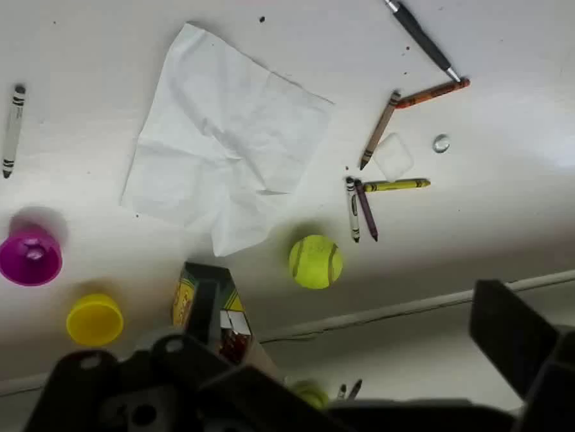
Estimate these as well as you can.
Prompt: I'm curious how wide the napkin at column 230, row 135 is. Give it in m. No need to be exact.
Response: The napkin at column 230, row 135: about 0.18 m.

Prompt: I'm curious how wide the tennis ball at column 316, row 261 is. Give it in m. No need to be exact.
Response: The tennis ball at column 316, row 261: about 0.06 m.

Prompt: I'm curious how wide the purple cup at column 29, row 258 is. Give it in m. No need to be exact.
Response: The purple cup at column 29, row 258: about 0.06 m.

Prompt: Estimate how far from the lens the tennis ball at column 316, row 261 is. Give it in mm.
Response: The depth is 523 mm.

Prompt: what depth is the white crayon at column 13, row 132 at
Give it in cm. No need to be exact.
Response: 43 cm or so.

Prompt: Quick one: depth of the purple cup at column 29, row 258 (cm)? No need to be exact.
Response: Maybe 49 cm.

